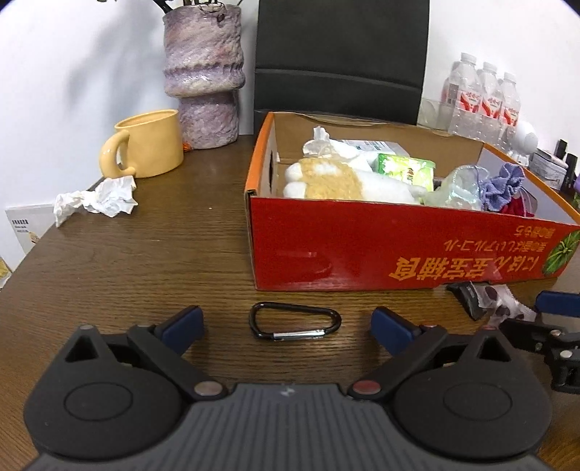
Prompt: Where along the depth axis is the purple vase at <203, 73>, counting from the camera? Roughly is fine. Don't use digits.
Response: thirteen inches

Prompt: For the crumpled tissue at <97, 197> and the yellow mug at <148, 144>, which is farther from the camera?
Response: the yellow mug

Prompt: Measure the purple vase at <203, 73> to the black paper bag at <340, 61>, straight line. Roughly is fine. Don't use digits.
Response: eight inches

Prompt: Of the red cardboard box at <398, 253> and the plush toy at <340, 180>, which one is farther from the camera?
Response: the plush toy

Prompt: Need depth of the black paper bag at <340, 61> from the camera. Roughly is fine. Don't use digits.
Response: thirteen inches

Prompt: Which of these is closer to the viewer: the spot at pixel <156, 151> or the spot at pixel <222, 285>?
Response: the spot at pixel <222, 285>

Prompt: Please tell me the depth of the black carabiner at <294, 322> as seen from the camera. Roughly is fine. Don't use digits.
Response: six inches

